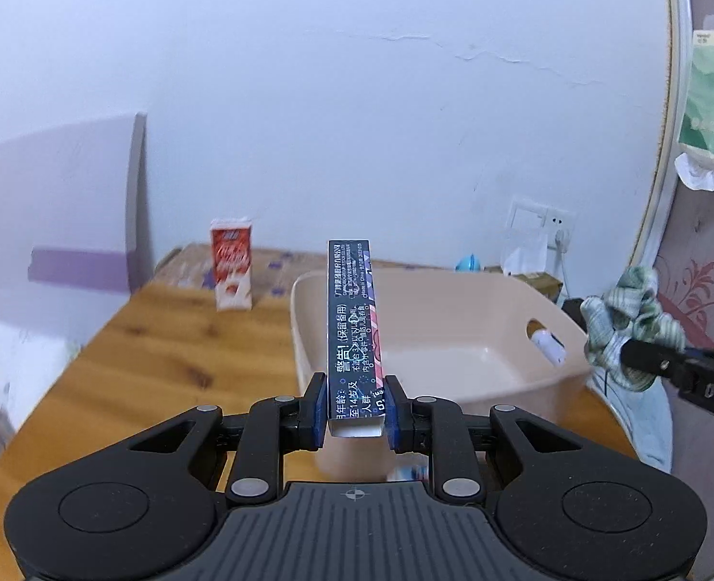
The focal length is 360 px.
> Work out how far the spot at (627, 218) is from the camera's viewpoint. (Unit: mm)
690 millimetres
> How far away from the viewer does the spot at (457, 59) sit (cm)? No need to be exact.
56 centimetres
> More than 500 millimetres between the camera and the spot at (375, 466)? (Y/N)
N
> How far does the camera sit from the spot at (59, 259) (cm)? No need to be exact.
63 centimetres
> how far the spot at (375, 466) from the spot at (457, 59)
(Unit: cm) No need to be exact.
67 centimetres
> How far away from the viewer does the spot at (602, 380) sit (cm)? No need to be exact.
54 centimetres
